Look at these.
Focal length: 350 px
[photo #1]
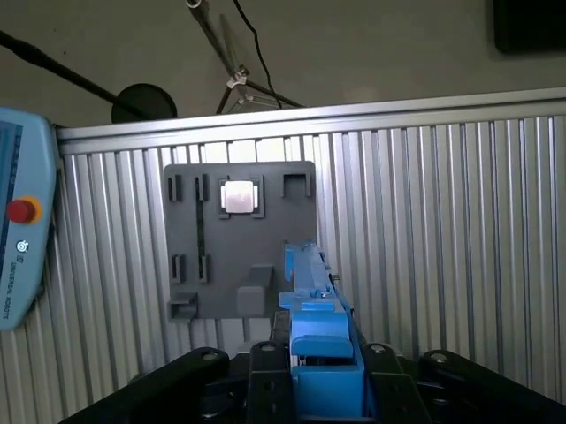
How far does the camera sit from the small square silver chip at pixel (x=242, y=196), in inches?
18.1
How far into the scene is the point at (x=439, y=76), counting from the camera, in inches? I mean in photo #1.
48.5
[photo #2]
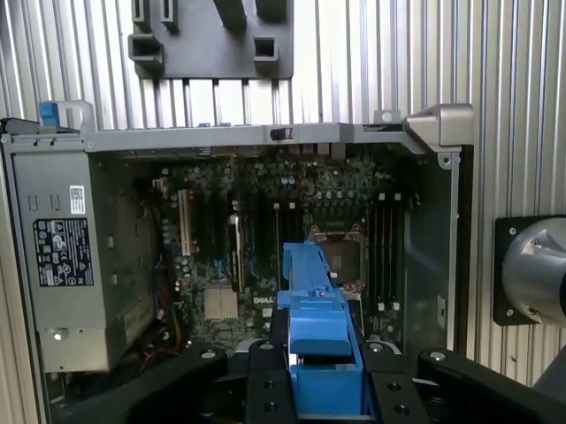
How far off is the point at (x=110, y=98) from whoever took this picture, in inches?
17.9
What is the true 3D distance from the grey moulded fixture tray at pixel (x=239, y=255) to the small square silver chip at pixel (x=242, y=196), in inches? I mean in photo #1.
3.2
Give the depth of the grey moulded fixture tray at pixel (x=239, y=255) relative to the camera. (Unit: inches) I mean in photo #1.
18.7
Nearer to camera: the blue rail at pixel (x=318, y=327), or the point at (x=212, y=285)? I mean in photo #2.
blue rail at pixel (x=318, y=327)
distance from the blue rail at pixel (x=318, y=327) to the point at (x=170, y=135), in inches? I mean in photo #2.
9.5
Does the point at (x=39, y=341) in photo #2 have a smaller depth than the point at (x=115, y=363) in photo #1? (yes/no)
Yes.
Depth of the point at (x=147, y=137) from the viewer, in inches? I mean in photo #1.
18.9
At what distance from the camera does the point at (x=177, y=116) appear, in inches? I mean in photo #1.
49.2
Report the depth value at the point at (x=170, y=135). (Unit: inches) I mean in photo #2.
11.9
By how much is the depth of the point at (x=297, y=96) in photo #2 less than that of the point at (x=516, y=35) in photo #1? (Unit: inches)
28.3
